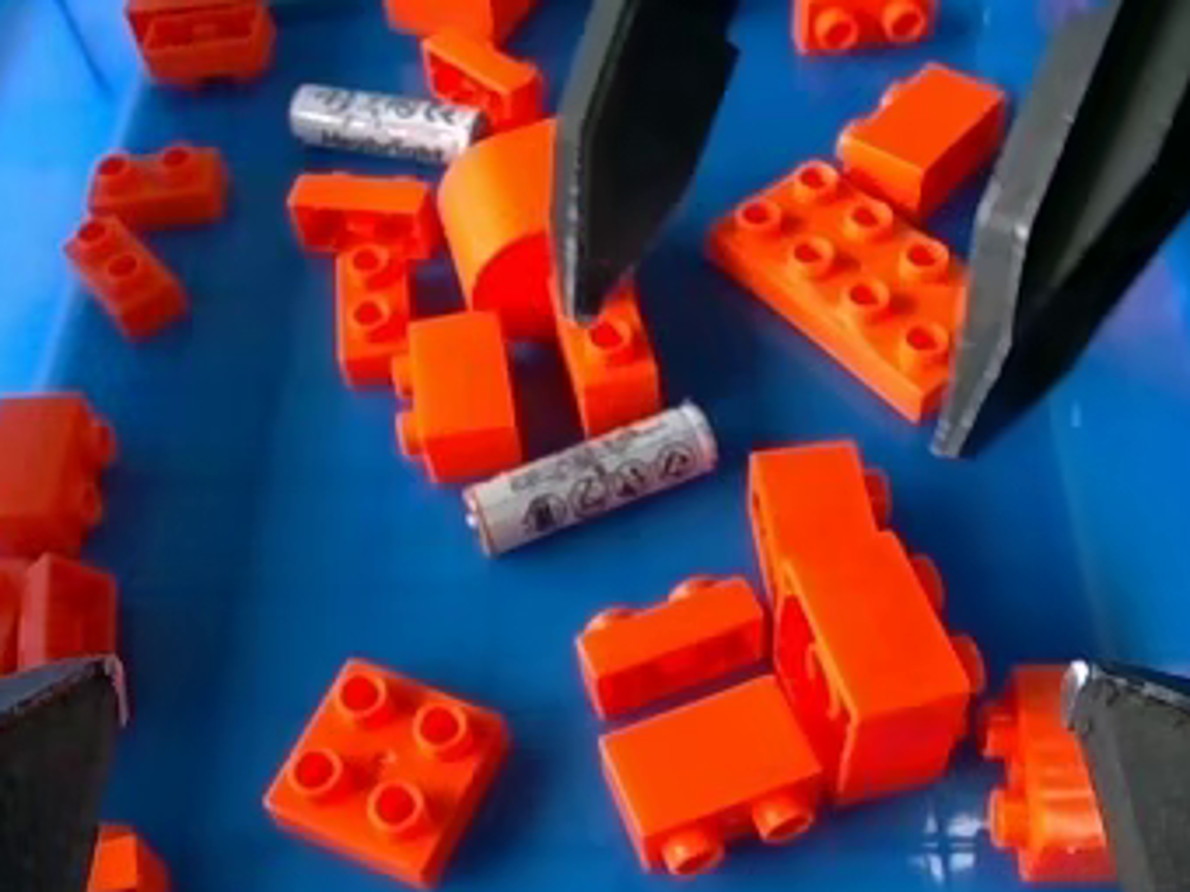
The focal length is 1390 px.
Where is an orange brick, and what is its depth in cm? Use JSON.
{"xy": [383, 785], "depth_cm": 21.7}
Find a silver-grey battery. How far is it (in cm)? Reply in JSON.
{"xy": [663, 452], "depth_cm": 24.5}
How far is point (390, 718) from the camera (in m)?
0.226
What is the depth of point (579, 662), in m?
0.237
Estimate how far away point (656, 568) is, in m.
0.246
